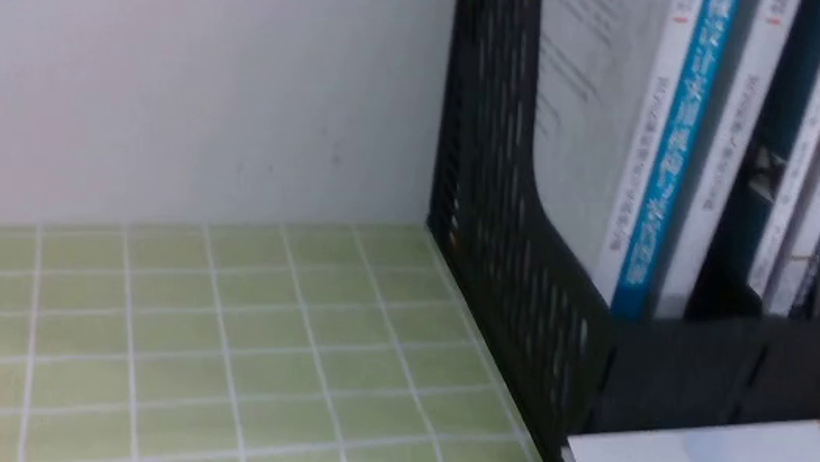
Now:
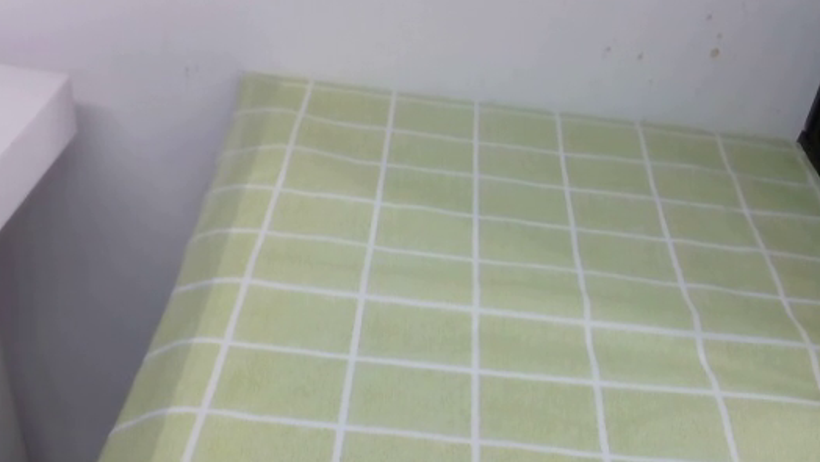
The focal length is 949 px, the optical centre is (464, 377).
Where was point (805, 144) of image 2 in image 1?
[431, 226]
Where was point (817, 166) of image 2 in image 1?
[441, 248]
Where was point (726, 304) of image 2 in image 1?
[365, 408]
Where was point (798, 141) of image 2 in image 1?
[426, 223]
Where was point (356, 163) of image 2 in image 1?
[3, 317]
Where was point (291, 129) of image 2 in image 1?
out of view
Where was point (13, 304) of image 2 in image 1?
out of view
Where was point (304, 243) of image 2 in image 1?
out of view
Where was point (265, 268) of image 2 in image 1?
out of view
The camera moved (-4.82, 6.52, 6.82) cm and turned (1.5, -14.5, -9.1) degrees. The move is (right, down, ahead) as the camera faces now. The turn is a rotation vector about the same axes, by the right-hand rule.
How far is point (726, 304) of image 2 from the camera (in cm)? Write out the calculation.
Match in image 1: (365, 408)
Lens distortion: small
Corrected for the turn = (365, 408) rotated by (-1.5, 14.5, 9.1) degrees = (600, 436)
Shift in y = 436 − 304 = 132 px
Pixels from centre = 436 − 377 = 59 px
Depth = (focal length × move down − pixels from centre × move ahead) ÷ shift = (949 × 6.52 − 59 × 6.82) ÷ 132 = (6187.48 − 402.38) ÷ 132 = 5785.1 ÷ 132 = 43.8 cm
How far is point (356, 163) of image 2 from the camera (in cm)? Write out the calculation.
Match in image 1: (3, 317)
Lens distortion: small
Corrected for the turn = (3, 317) rotated by (-1.5, 14.5, 9.1) degrees = (284, 298)
Shift in y = 298 − 163 = 135 px
Pixels from centre = 298 − 377 = -79 px
Depth = (focal length × move down − pixels from centre × move ahead) ÷ shift = (949 × 6.52 − (-79) × 6.82) ÷ 135 = (6187.48 − (-538.78)) ÷ 135 = 6726.26 ÷ 135 = 49.8 cm
